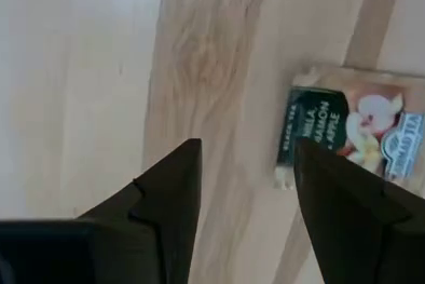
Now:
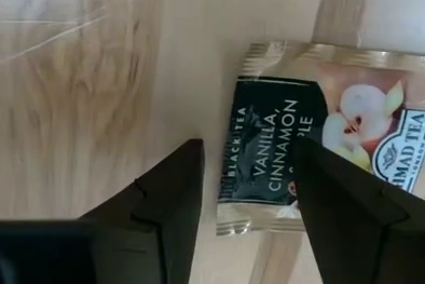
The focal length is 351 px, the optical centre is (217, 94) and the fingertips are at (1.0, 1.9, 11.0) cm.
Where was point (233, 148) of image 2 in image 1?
[287, 131]
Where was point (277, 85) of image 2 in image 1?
[316, 93]
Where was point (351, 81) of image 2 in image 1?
[365, 92]
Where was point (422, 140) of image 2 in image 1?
[417, 134]
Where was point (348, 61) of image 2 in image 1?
[364, 79]
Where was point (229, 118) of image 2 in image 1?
[285, 111]
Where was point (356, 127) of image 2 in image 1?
[369, 122]
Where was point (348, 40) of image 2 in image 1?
[370, 64]
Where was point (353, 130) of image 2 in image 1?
[367, 124]
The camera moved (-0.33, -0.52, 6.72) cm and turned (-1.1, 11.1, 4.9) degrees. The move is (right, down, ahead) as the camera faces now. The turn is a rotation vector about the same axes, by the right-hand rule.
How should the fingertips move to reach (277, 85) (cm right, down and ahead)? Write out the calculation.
In image 1: (316, 93)
Lens distortion: small
Corrected for the turn = (316, 93) rotated by (1.1, -11.1, -4.9) degrees = (245, 81)
Shift in x = 245 − 277 = -32 px
Pixels from centre = 245 − 217 = 28 px
Depth = (focal length × move right − pixels from centre × move ahead) / shift = (351 × (-0.33) − 28 × 6.72) / (-32) = (-115.83 − 188.16) / (-32) = -303.99 / (-32) = 9.5 cm
Right of the camera = (x − centre x) × depth / focal length = (277 − 217) × 9.5 / 351 = 1.6 cm
Down from the camera = (y − centre y) × depth / focal length = (85 − 94) × 9.5 / 351 = -0.2 cm
Offset = (right, down, depth) − fingertips = (1.6, -0.2, 9.5) − (1.0, 1.9, 11.0) = (0.6, -2.1, -1.5) cm
Between the fingers? no
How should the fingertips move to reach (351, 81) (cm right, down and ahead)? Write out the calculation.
In image 1: (365, 92)
Lens distortion: small
Corrected for the turn = (365, 92) rotated by (1.1, -11.1, -4.9) degrees = (289, 76)
Shift in x = 289 − 351 = -62 px
Pixels from centre = 289 − 217 = 72 px
Depth = (focal length × move right − pixels from centre × move ahead) / shift = (351 × (-0.33) − 72 × 6.72) / (-62) = (-115.83 − 483.84) / (-62) = -599.67 / (-62) = 9.7 cm
Right of the camera = (x − centre x) × depth / focal length = (351 − 217) × 9.7 / 351 = 3.7 cm
Down from the camera = (y − centre y) × depth / focal length = (81 − 94) × 9.7 / 351 = -0.4 cm
Offset = (right, down, depth) − fingertips = (3.7, -0.4, 9.7) − (1.0, 1.9, 11.0) = (2.7, -2.3, -1.3) cm
Between the fingers? no
